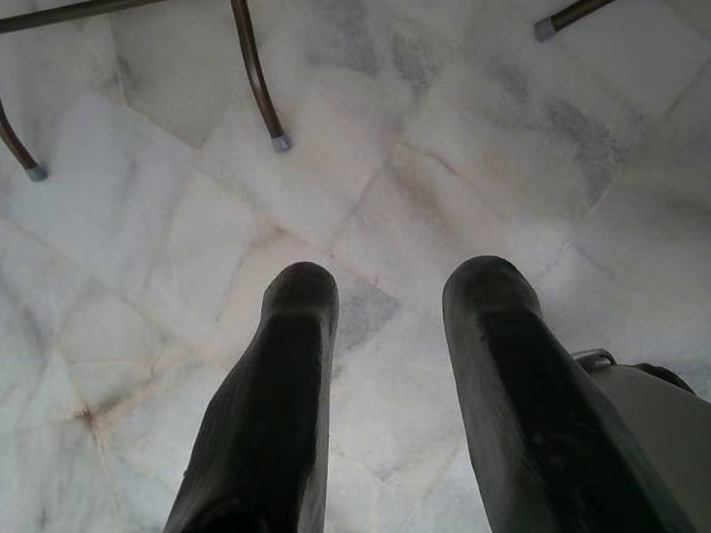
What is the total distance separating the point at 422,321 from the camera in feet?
2.072

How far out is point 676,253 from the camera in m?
0.559

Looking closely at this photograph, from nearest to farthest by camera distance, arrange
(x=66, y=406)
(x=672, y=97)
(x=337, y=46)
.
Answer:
(x=672, y=97), (x=337, y=46), (x=66, y=406)

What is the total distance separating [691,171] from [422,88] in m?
0.350

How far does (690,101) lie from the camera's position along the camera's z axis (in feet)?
1.835

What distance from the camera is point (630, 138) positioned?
0.572 m

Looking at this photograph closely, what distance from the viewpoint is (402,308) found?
63.7 cm

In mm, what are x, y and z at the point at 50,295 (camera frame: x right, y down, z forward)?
(-519, 48, 782)

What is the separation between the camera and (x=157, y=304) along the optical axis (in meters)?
0.730

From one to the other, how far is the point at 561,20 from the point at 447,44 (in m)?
0.143

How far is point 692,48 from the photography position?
22.07 inches

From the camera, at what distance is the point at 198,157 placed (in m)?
0.710

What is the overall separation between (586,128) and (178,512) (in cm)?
64.1

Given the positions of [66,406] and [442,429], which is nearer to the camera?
[442,429]

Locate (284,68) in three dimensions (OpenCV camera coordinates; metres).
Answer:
(-0.105, -0.294, 0.678)

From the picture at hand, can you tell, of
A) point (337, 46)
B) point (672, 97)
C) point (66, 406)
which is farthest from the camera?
point (66, 406)

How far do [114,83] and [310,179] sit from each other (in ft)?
1.274

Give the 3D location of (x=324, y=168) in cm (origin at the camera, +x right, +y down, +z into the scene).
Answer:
(-4.5, -14.2, 66.0)

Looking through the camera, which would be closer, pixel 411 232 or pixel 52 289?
pixel 411 232

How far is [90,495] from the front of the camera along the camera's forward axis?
0.770 m

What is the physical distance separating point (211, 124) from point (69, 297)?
379 millimetres

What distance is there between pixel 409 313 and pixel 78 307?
1.813 ft
